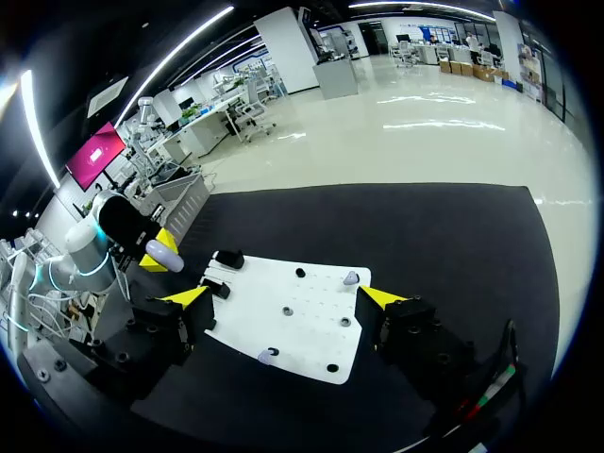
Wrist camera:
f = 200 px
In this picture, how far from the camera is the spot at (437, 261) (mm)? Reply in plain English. Looking through the camera, the spot at (437, 261) is about 219 mm away.
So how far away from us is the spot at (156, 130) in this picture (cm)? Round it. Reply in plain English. The range from the camera to the spot at (156, 130) is 259 cm.
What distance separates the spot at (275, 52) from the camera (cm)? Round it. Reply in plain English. The range from the camera to the spot at (275, 52) is 352 cm.
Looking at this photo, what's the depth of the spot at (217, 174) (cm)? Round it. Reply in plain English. The spot at (217, 174) appears at a camera distance of 265 cm.
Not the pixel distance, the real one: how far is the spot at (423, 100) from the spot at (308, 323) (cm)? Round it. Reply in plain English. The vector from the spot at (423, 100) to the spot at (308, 323) has a length of 340 cm.
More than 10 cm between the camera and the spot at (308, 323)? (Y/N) Y
